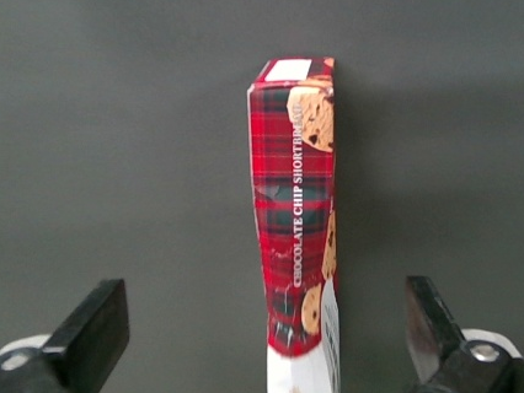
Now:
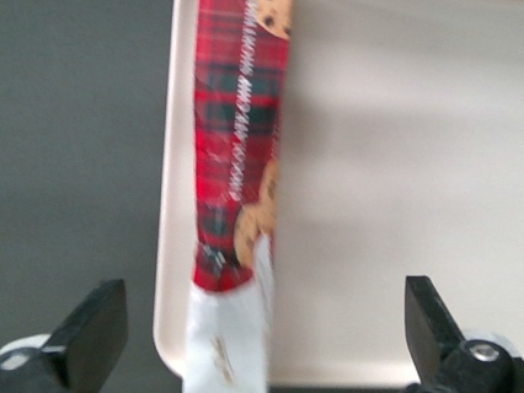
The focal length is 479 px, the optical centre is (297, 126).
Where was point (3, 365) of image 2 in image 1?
on the gripper
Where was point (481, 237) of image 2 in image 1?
out of view
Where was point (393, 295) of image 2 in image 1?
out of view
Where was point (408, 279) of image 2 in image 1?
on the gripper
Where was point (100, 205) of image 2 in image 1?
out of view
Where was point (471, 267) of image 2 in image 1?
out of view
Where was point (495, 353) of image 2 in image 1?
on the gripper
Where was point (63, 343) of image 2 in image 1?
on the gripper
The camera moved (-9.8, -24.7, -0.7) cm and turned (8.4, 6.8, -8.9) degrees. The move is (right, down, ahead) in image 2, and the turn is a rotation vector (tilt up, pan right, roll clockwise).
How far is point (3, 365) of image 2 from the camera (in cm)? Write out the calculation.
In image 1: it moves with the camera, so can't triangulate
Estimated depth: about 10.1 cm
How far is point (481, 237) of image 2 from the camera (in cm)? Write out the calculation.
In image 1: out of view, so can't triangulate
Estimated depth: about 27.8 cm
